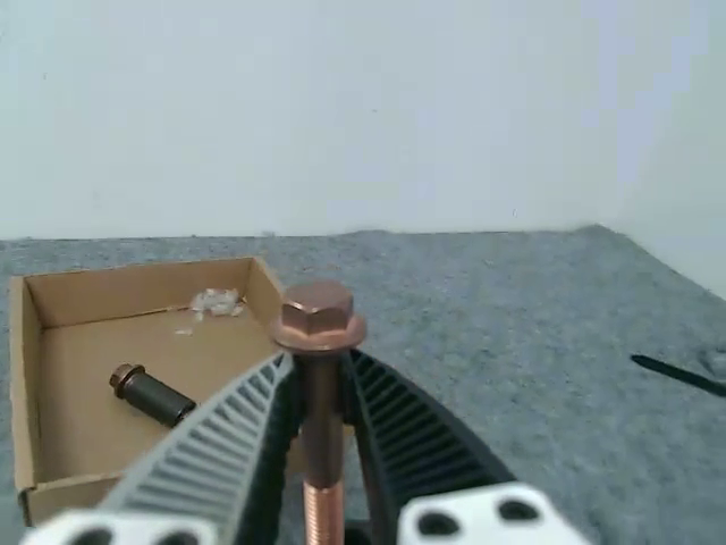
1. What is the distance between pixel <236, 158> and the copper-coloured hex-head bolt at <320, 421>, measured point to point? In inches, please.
18.1 inches
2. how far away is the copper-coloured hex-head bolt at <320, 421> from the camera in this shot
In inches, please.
4.7 inches
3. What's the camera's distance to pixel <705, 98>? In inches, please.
25.1 inches
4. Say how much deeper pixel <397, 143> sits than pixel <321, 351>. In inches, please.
18.9 inches
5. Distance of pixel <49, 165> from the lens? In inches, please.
19.3 inches
